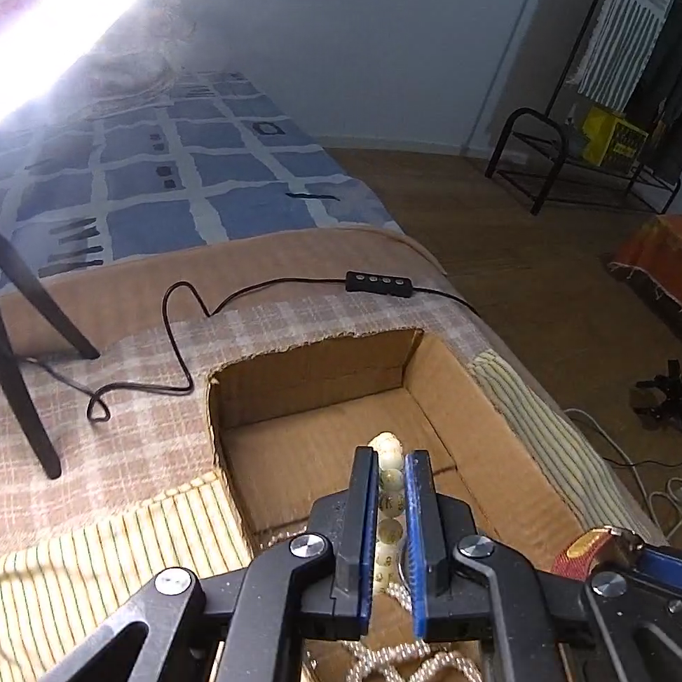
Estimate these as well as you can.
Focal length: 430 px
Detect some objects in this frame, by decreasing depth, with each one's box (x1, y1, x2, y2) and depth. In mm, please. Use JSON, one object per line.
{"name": "yellow plastic crate", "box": [581, 106, 648, 173], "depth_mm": 1662}
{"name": "black inline cable controller", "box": [345, 271, 415, 298], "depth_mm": 444}
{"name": "yellow striped cloth", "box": [468, 350, 666, 545], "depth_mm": 339}

